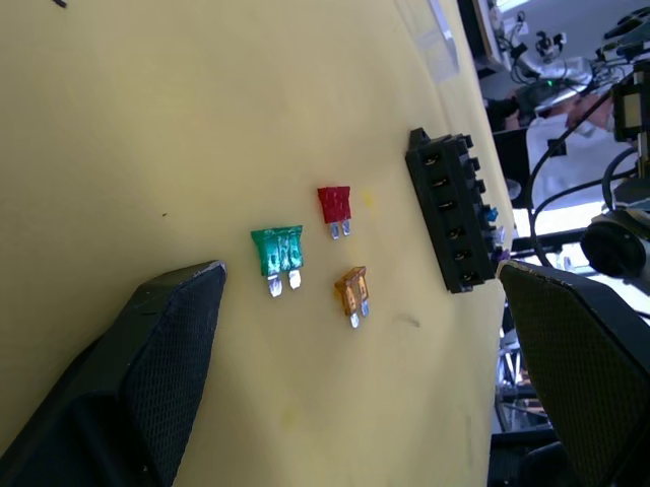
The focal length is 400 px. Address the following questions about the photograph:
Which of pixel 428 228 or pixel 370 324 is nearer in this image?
pixel 370 324

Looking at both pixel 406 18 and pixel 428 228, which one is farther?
pixel 406 18

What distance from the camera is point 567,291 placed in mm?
74

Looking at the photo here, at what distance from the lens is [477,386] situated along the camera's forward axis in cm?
27.7

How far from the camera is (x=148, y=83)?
0.091 m

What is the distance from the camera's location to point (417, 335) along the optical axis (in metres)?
0.200

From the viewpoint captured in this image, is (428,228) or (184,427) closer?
(184,427)

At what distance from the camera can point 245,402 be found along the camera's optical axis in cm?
9.5

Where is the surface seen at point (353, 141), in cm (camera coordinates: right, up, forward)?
(1.4, 4.6, 18.4)

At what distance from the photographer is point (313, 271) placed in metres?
0.133

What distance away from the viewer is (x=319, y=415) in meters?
0.117

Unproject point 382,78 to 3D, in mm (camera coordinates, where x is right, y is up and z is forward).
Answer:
(36, 100, 245)

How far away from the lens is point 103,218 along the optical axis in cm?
7.6

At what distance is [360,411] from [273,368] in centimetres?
4.7

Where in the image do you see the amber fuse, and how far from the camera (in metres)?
(350, 290), 0.142 metres

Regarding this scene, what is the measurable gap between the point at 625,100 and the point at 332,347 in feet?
1.193

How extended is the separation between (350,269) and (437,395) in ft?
0.317

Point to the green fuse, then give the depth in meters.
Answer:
(277, 252), 0.115 meters

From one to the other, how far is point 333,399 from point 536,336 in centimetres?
6.7

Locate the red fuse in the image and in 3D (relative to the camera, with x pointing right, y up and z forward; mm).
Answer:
(333,203), at (4, 14, 147)
